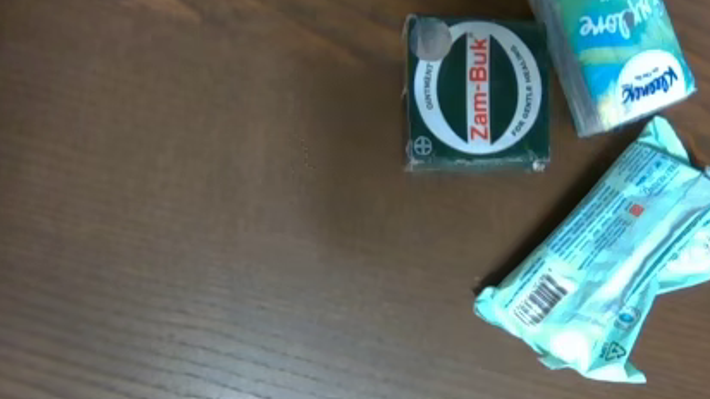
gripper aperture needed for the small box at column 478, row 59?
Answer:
Around 2.4 inches across.
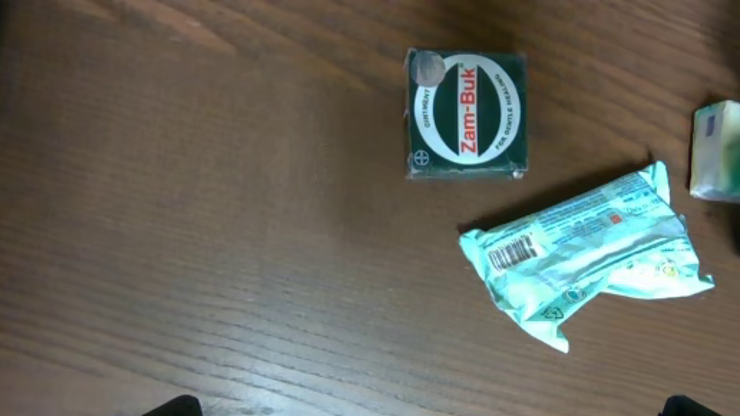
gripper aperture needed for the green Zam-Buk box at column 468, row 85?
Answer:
Around 2.4 inches across.
